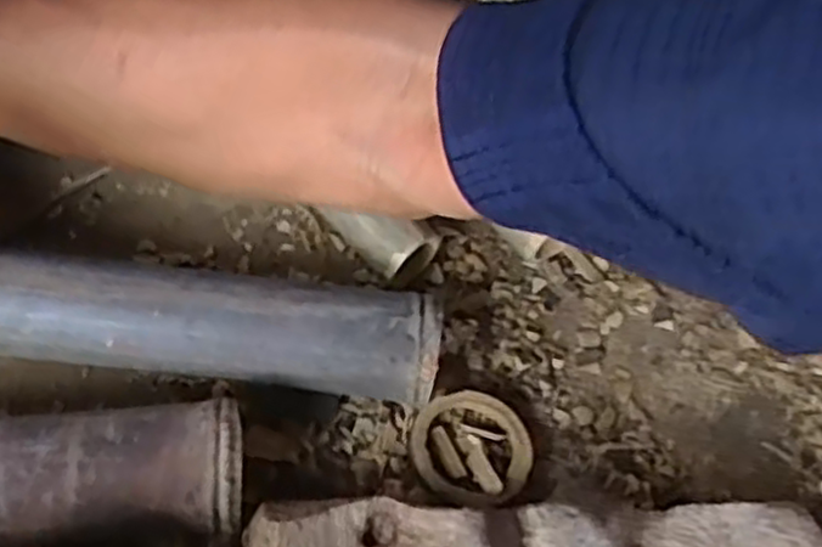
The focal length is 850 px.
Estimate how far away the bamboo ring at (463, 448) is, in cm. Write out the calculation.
Opposite edges: (407, 448), (534, 448)
Actual span ≈ 8.4 cm
Apparent span = 534 - 407 = 127 px
Distance from the camera = focal length × actual span / apparent span = 850 × 8.4 / 127 = 56.2 cm
